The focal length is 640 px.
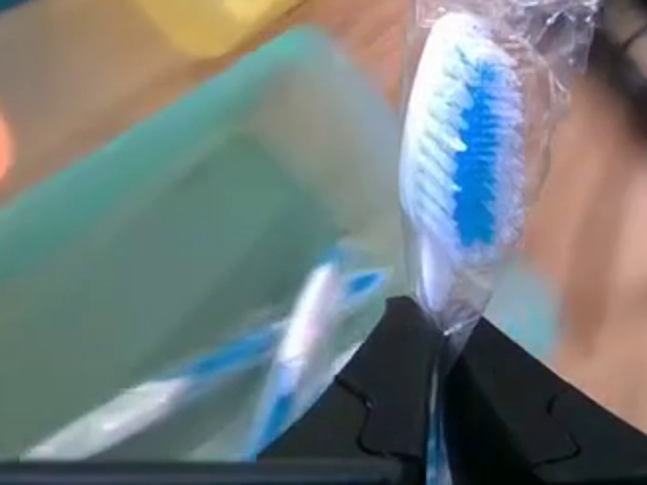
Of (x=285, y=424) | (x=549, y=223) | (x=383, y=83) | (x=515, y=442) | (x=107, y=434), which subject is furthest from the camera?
(x=549, y=223)

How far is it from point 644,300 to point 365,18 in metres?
0.306

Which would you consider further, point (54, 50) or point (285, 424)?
point (54, 50)

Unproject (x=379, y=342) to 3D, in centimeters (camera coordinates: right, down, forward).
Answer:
(0.8, 1.4, 8.8)

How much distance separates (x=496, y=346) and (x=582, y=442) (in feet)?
0.083

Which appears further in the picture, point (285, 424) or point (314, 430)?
point (285, 424)

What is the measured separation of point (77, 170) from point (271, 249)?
0.306 feet

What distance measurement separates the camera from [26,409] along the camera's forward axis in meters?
0.226

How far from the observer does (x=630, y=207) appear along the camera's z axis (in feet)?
1.760

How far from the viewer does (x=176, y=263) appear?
0.281 metres

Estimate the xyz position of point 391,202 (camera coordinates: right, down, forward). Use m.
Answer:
(0.040, -0.023, 0.368)

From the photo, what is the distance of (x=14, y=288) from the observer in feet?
0.785

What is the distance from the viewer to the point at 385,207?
364 mm

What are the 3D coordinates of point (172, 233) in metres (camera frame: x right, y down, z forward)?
(-0.065, -0.004, 0.285)

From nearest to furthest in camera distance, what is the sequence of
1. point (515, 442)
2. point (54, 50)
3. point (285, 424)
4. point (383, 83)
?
point (515, 442), point (285, 424), point (54, 50), point (383, 83)

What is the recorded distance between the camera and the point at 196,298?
27.8cm

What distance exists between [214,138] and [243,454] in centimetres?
15.0

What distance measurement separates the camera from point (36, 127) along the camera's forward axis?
272mm

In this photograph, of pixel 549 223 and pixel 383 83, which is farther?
pixel 549 223

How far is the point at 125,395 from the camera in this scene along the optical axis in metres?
0.244

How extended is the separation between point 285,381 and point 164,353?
5.0cm

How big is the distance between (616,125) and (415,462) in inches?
23.87

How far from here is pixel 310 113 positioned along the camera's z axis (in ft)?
1.146
